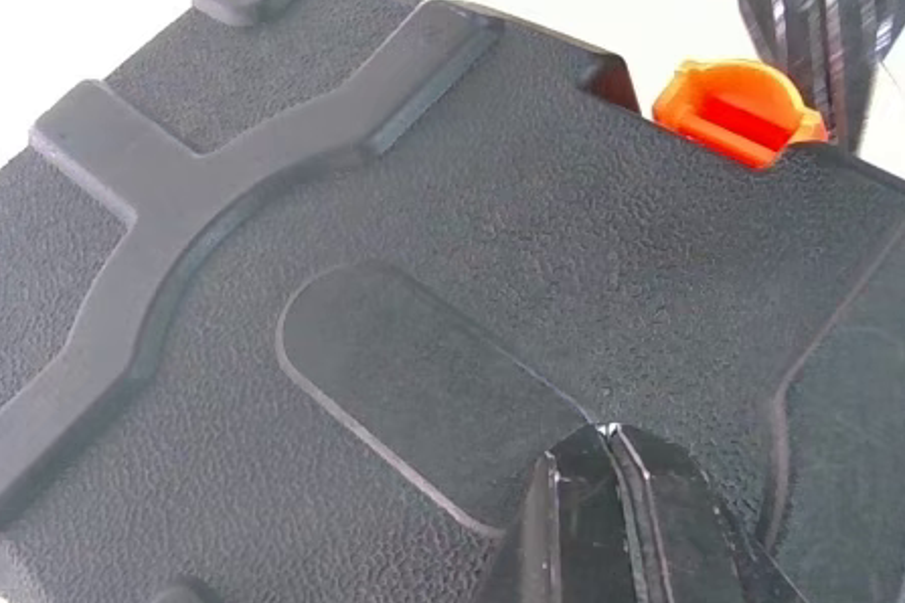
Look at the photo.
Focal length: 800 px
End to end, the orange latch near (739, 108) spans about 0.9 in.
